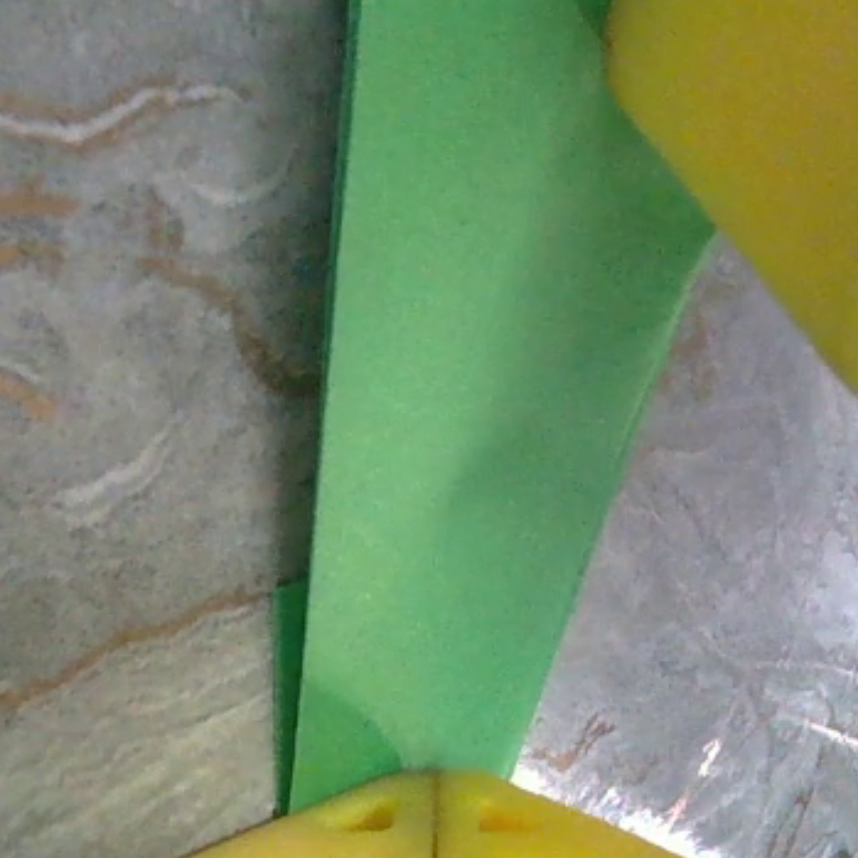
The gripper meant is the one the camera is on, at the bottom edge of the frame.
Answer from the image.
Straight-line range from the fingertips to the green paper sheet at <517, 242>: 55 mm.
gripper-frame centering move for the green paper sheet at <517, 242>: Right by 7 mm, then up by 55 mm.
